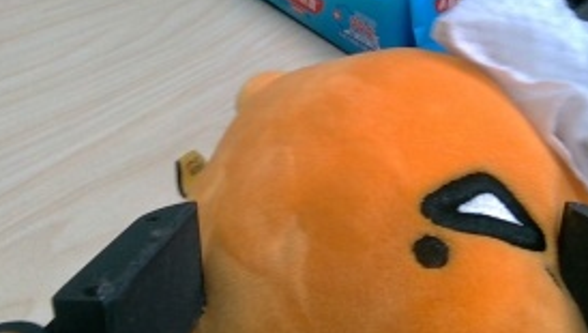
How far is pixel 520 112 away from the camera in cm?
9.6

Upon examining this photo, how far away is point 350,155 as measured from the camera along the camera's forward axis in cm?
10.5

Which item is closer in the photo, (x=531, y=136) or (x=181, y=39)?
(x=531, y=136)

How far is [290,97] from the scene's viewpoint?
10.3 centimetres

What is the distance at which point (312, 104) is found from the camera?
3.94 inches

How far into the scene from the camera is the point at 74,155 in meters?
0.224

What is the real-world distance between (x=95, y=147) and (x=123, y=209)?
4.5 centimetres

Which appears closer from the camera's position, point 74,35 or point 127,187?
point 127,187

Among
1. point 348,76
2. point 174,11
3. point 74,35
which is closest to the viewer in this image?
point 348,76

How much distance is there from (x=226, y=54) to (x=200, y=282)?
237 millimetres

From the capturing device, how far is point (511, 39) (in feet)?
0.344

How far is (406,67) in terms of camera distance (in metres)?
0.101

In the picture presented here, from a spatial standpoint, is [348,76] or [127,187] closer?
[348,76]

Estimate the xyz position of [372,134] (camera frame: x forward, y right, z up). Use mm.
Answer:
(107, 18, 7)

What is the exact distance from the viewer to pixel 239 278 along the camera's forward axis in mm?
89

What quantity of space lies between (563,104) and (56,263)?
0.175 metres

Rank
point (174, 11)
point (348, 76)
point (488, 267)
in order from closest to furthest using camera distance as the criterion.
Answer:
point (488, 267), point (348, 76), point (174, 11)

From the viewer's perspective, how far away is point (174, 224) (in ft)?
0.273

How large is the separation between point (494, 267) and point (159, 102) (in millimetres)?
219

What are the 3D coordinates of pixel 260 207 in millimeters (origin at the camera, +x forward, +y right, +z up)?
(93, -6, -8)

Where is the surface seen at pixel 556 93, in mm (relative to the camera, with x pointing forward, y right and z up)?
(100, 59, 16)

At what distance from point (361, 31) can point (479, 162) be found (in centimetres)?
22.9

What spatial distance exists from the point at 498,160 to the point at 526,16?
1.63 inches
